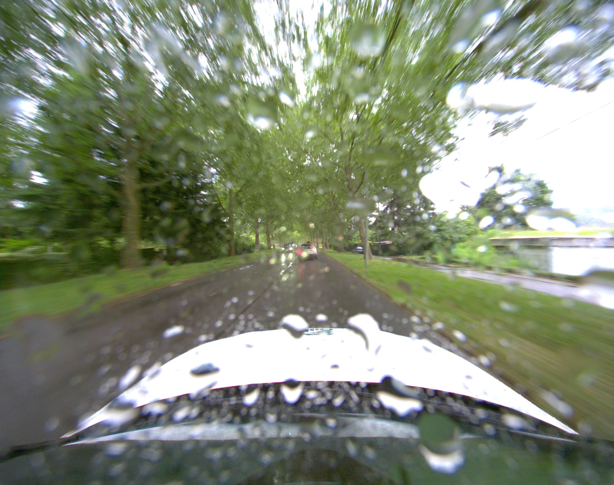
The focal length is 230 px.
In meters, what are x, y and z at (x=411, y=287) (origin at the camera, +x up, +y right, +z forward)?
(-1.37, 3.01, 6.92)

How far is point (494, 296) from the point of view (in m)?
5.74

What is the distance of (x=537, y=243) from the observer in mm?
16211

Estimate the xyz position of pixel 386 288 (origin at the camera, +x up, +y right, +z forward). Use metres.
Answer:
(-1.46, 2.35, 7.18)

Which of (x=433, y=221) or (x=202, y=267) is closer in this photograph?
(x=202, y=267)

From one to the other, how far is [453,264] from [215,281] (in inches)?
657

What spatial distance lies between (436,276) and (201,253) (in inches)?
1203

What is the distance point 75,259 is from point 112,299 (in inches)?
461

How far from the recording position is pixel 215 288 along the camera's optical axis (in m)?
8.20

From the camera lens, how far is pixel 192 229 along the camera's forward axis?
25.5 meters

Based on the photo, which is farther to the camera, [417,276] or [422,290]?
[417,276]

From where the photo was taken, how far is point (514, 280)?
10130mm

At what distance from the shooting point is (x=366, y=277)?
9.67 m

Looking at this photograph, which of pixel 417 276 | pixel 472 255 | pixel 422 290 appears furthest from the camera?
pixel 472 255

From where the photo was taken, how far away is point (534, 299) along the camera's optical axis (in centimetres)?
578

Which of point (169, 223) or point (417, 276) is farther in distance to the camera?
point (169, 223)

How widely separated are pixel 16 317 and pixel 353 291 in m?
7.67

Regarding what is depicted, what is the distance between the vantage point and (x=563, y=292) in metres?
7.65

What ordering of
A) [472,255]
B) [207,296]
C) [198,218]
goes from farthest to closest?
[198,218]
[472,255]
[207,296]

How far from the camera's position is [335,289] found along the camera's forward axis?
7630 mm

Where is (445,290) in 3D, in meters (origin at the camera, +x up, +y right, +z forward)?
(-1.39, 3.85, 6.59)

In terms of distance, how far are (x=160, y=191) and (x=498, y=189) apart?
1795 inches

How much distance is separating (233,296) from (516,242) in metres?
21.4
